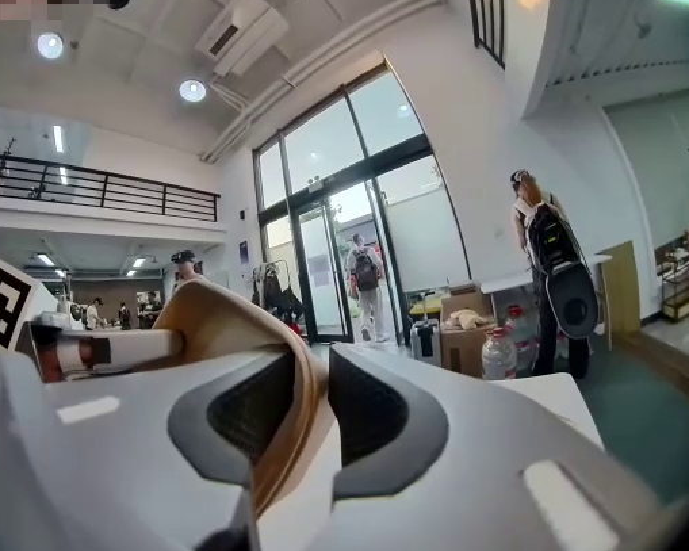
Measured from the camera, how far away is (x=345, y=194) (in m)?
3.05

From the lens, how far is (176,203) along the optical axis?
325.4 cm

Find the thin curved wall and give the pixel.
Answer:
[305, 397]

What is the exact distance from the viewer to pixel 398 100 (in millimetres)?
2450

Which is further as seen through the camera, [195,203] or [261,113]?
[195,203]

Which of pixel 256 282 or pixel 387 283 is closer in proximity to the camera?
pixel 387 283

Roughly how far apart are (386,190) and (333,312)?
6.502 feet

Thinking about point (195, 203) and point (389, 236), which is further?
point (195, 203)

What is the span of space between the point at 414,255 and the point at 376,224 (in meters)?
0.67

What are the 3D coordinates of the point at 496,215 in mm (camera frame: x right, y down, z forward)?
(1639, -578, 1936)

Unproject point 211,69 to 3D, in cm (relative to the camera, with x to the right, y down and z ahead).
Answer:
(-238.1, -386.1, 219.3)

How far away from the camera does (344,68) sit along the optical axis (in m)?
2.45

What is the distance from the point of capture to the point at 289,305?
307.7 centimetres

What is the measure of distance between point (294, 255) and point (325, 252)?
1.972ft

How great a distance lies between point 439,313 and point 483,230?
1001 mm

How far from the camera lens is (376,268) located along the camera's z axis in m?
2.89

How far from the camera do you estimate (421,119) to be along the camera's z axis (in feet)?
7.19

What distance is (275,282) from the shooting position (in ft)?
10.57
